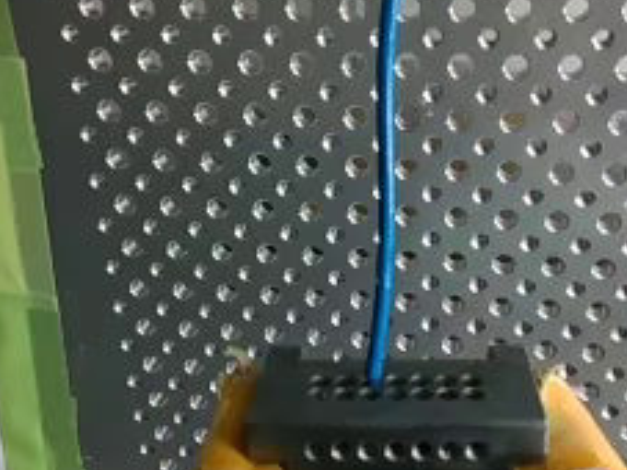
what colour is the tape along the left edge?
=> the tape on the left is green.
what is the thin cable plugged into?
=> the black block with holes
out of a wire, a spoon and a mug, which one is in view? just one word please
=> wire
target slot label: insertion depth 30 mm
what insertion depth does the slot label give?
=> the label gives an insertion depth of 30 mm.
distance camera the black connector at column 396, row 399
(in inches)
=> 5.1in.
